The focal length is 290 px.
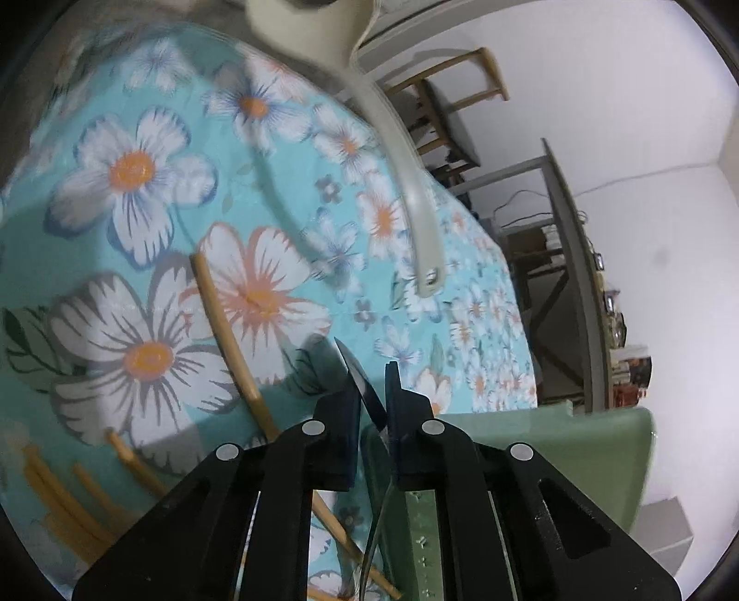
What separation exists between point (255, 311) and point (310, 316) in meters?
0.028

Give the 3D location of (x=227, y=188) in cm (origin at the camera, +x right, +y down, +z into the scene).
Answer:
(-6.3, -4.8, 10.0)

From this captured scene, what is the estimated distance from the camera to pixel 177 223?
0.266 feet

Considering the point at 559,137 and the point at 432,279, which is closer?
the point at 432,279

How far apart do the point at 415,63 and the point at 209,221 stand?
1.290 m

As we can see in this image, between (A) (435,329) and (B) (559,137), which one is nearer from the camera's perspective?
(A) (435,329)

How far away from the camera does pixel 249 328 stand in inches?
3.93

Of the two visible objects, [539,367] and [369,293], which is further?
[539,367]

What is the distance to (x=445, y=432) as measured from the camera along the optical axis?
0.074 m

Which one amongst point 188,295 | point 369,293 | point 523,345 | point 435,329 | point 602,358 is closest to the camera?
point 188,295

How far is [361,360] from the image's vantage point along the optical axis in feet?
0.482

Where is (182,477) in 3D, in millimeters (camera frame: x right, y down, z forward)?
(-64, 56, 63)

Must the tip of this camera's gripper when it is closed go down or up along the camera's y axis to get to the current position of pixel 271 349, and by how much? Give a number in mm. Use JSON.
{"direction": "up", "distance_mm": 19}

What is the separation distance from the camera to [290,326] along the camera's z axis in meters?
0.116

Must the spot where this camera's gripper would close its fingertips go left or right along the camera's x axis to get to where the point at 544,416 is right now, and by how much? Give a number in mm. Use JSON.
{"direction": "right", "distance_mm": 77}

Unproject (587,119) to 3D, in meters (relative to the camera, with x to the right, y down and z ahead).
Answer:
(1.204, -1.059, 1.030)

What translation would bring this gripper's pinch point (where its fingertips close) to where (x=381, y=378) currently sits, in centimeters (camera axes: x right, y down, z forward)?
(0.1, 0.5, 2.7)

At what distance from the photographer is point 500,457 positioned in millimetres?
65

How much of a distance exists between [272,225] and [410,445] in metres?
0.104

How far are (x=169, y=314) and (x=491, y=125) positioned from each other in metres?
1.637

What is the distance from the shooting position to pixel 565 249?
1005 mm

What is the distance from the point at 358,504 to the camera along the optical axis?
0.121m

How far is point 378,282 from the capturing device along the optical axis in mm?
172

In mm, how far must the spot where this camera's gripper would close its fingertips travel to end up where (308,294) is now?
52

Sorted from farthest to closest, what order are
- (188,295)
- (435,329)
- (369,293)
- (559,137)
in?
(559,137) → (435,329) → (369,293) → (188,295)

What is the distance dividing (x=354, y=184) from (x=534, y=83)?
4.713 feet

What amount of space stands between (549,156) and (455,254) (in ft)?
2.719
